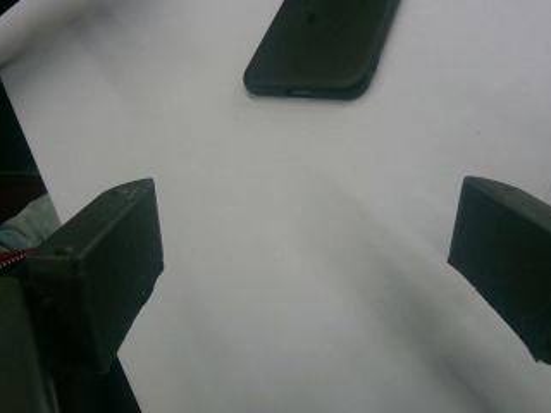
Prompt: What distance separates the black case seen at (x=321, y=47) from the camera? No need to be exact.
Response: Approx. 213 millimeters

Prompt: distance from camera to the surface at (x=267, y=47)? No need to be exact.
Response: Approx. 231 millimeters

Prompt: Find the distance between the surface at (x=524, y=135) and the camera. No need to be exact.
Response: Approx. 155 millimeters

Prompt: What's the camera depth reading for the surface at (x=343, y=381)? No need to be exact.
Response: Approx. 135 millimeters

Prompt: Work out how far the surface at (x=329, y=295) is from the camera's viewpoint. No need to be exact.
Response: Approx. 152 millimeters

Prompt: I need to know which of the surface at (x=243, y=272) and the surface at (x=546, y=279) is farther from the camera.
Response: The surface at (x=243, y=272)

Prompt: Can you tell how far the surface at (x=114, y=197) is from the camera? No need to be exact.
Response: Approx. 89 millimeters

